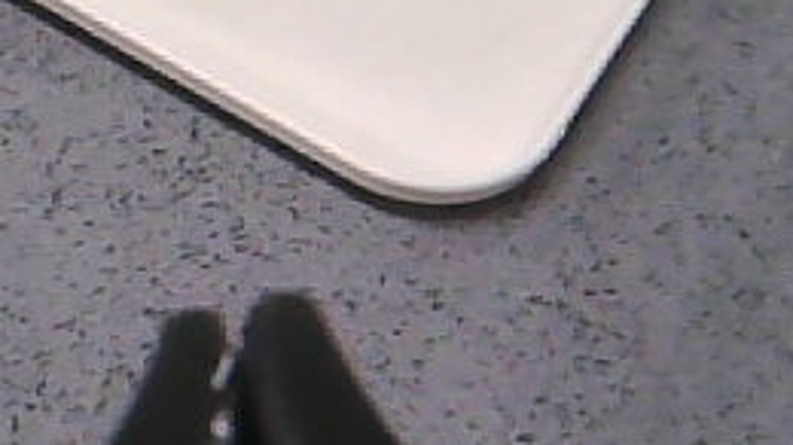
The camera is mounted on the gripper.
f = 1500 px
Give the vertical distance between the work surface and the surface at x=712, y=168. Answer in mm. 0 millimeters
